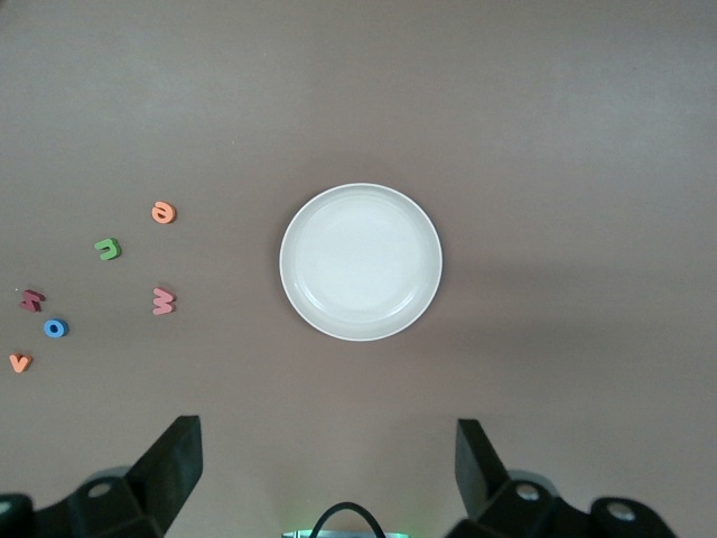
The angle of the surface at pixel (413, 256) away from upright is 73°.
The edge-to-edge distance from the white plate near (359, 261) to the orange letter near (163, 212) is 0.136 m.
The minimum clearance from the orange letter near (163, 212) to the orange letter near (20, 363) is 0.265 m.
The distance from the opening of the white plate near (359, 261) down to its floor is 0.018 m.
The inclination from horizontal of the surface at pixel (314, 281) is 9°.
